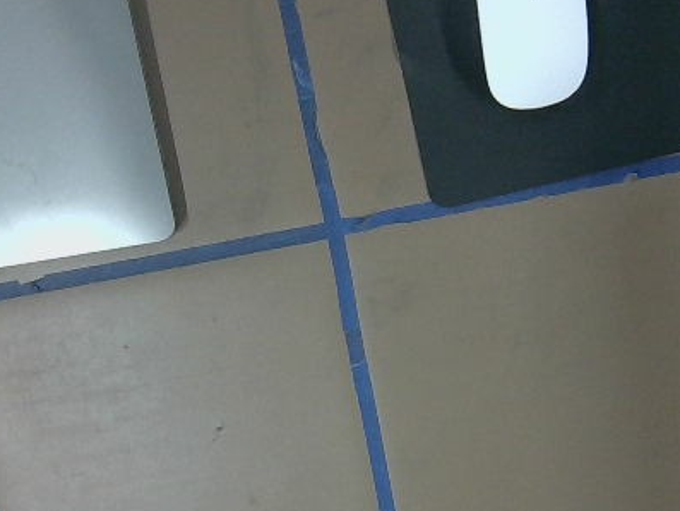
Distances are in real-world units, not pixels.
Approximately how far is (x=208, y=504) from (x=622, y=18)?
383mm

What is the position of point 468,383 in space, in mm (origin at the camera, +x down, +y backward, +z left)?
(79, -487, -79)

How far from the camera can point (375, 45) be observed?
457mm

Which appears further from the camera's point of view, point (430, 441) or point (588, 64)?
point (430, 441)

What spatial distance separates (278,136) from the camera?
1.528 ft

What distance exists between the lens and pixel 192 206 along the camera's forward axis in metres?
0.473

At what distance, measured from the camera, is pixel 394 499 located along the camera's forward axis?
49.9 cm

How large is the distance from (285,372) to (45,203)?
171 millimetres

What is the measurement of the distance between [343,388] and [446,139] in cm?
16.2

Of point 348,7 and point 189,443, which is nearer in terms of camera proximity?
point 348,7

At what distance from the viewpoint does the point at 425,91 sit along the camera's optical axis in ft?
1.510

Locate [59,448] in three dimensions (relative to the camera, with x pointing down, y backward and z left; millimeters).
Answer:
(120, -497, 175)

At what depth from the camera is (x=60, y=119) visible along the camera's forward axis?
0.461 meters

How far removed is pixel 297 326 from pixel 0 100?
0.211 metres

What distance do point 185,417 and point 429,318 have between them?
6.40 inches

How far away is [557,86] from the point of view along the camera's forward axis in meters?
0.442

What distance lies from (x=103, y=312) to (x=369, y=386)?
167 mm

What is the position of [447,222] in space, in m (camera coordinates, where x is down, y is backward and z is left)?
(-0.020, -0.472, -0.064)

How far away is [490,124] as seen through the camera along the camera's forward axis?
46.2 cm

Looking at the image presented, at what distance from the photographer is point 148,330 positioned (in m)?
0.485

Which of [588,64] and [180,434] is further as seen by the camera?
[180,434]
